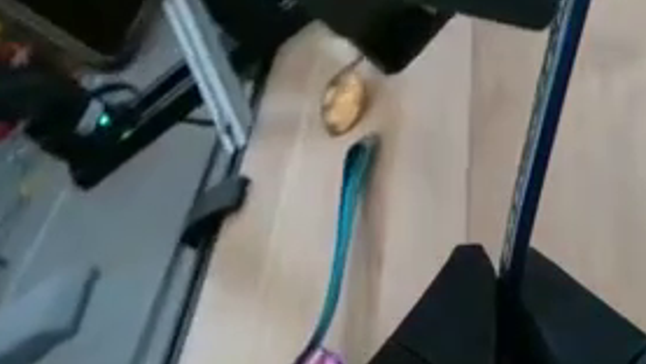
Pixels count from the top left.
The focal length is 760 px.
1. the depth at the point at (38, 89) in centimetres? Roughly is fine. Digits only.
70
2. Need depth of the point at (376, 204) from the camera. [centimetres] Roughly is fine. Digits only.
36
3. For this image, determine the depth of the point at (444, 47). [centimetres] Roughly is fine. Digits only.
40
4. Given 30 cm, is the point at (371, 152) nearer the camera than that? Answer yes or no.
no
